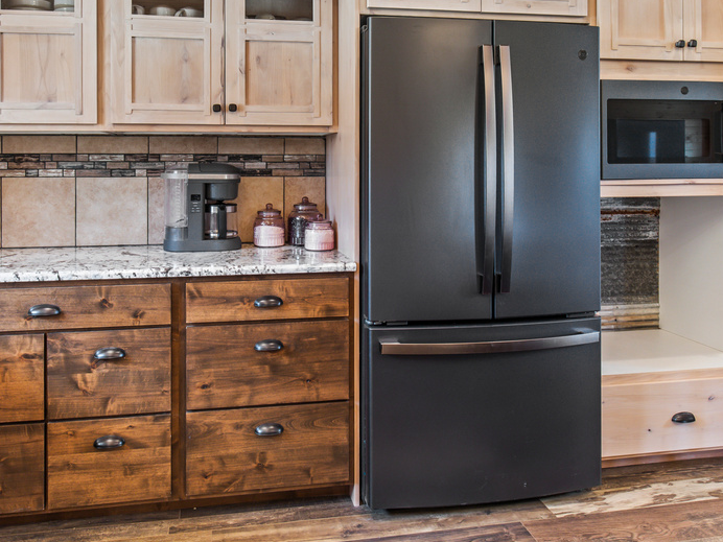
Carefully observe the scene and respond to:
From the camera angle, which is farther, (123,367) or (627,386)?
(627,386)

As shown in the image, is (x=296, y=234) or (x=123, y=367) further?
(x=296, y=234)

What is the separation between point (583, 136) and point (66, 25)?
188 cm

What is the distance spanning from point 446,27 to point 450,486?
1.53 meters

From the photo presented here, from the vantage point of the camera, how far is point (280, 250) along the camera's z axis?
2.55m

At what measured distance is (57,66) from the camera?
2.24m

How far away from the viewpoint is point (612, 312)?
3.09 m

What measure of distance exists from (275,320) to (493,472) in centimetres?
91

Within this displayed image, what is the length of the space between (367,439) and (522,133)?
1158 millimetres

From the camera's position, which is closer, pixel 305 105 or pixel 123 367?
pixel 123 367

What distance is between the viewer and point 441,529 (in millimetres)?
2162

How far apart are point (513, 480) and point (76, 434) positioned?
4.83ft

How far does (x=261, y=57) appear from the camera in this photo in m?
2.40

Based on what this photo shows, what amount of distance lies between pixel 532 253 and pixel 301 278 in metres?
0.79

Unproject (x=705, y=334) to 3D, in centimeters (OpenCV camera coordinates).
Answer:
(148, 27, 289)

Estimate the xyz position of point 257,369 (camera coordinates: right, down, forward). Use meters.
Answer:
(-0.35, 0.33, 2.16)

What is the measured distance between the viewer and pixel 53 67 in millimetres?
2239

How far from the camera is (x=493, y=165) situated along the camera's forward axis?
211 centimetres

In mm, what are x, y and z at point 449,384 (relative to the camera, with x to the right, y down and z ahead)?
(294, 381, 2200)

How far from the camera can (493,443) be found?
2248 mm

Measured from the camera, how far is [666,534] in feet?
7.10
